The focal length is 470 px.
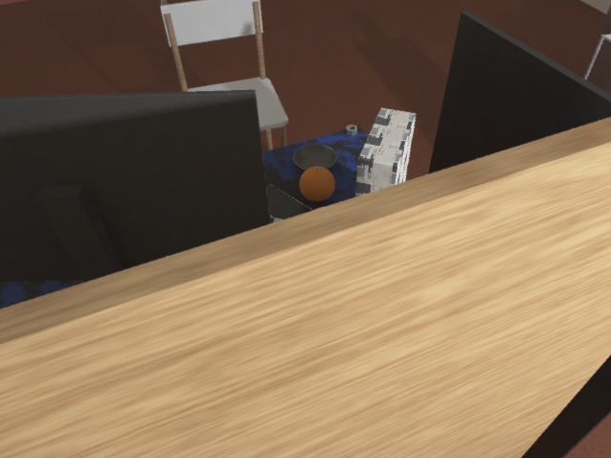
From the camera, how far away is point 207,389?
29.6 centimetres

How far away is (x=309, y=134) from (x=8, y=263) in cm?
215.6

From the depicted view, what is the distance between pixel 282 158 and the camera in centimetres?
111.7

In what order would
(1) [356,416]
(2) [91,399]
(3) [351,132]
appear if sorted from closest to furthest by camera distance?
(2) [91,399] → (1) [356,416] → (3) [351,132]

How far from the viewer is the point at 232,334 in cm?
26.7

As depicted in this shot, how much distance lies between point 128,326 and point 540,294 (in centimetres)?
34.4

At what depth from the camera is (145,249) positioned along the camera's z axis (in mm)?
732

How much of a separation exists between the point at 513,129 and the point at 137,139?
837mm

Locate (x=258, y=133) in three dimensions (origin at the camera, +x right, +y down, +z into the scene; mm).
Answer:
(-58, -117, 579)

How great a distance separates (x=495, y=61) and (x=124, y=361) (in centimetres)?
105.6

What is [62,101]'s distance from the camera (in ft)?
1.790

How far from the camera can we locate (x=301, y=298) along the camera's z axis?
0.270 meters

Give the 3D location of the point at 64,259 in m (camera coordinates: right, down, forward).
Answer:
(-0.381, 0.048, 0.748)

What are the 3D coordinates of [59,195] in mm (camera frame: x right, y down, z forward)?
(-323, -43, 621)

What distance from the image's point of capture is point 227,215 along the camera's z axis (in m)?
0.679

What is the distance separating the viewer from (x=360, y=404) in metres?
0.418

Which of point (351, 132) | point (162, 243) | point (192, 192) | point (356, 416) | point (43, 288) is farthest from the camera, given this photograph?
point (351, 132)

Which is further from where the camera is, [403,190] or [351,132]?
[351,132]

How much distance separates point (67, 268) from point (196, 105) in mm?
395

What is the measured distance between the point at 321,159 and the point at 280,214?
20.5 cm

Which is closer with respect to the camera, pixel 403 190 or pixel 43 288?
pixel 403 190

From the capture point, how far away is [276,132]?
9.138 feet

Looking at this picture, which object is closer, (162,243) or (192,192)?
(192,192)
